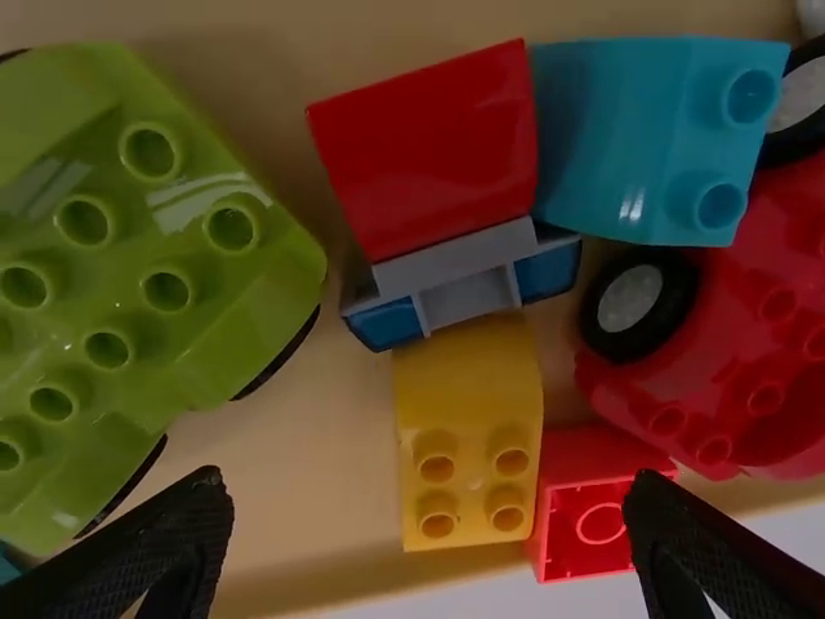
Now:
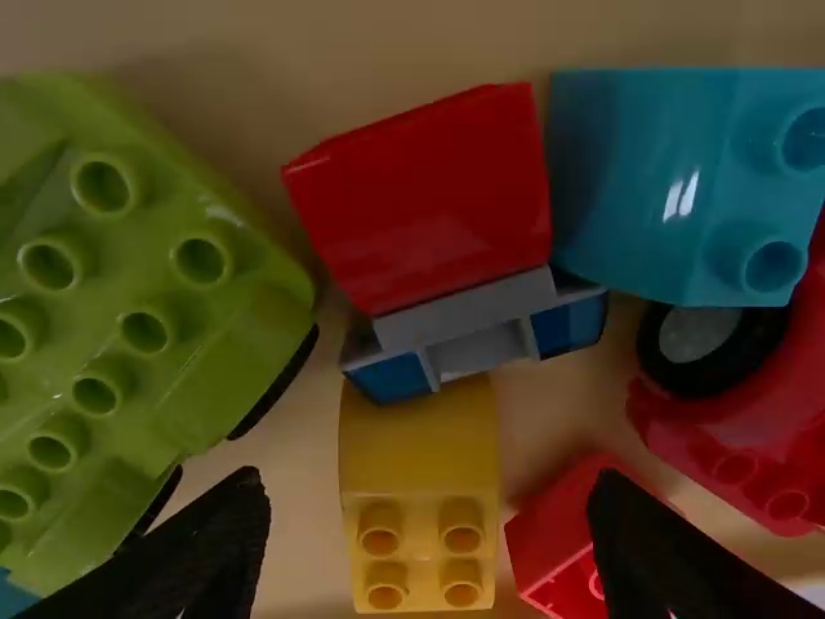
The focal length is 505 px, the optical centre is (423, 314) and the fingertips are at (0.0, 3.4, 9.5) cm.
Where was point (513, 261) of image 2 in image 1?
[502, 209]
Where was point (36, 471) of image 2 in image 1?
[33, 423]
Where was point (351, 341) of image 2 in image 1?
[347, 290]
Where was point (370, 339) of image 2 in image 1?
[366, 289]
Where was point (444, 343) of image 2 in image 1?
[437, 288]
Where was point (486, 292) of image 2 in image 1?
[477, 238]
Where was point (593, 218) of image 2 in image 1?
[569, 172]
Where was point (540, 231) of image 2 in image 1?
[528, 180]
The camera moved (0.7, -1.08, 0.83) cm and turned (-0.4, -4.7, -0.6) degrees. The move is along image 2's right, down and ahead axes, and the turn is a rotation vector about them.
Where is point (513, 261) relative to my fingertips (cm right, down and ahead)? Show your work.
Match in image 1: (502, 209)
Lens distortion: small
Without the rotation = (502, 209) rotated by (0.4, 4.7, 0.6) degrees = (546, 205)
Shift in y = 205 - 261 = -56 px
Pixels from centre = 205 - 314 = -109 px
Depth = (focal length * move down - pixels from centre * move ahead) / shift = (505 * (-1.08) - (-109) * 0.83) / (-56) = (-545.4 - (-90.47)) / (-56) = -454.93 / (-56) = 8.1 cm
Right of the camera = (x - centre x) * depth / focal length = (513 - 423) * 8.1 / 505 = 1.4 cm
Down from the camera = (y - centre y) * depth / focal length = (261 - 314) * 8.1 / 505 = -0.9 cm
Offset = (right, down, depth) - fingertips = (1.4, -0.9, 8.1) - (0.0, 3.4, 9.5) = (1.4, -4.3, -1.4) cm
Between the fingers? no
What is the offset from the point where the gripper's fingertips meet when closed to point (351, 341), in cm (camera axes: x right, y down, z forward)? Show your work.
Match in image 1: (347, 290)
Lens distortion: small
Without the rotation = (347, 290) rotated by (0.4, 4.7, 0.6) degrees = (389, 286)
Shift in y = 286 - 341 = -55 px
Pixels from centre = 286 - 314 = -28 px
Depth = (focal length * move down - pixels from centre * move ahead) / shift = (505 * (-1.08) - (-28) * 0.83) / (-55) = (-545.4 - (-23.24)) / (-55) = -522.16 / (-55) = 9.5 cm
Right of the camera = (x - centre x) * depth / focal length = (351 - 423) * 9.5 / 505 = -1.4 cm
Down from the camera = (y - centre y) * depth / focal length = (341 - 314) * 9.5 / 505 = 0.5 cm
Offset = (right, down, depth) - fingertips = (-1.4, 0.5, 9.5) - (0.0, 3.4, 9.5) = (-1.4, -2.9, 0.0) cm
Between the fingers? no
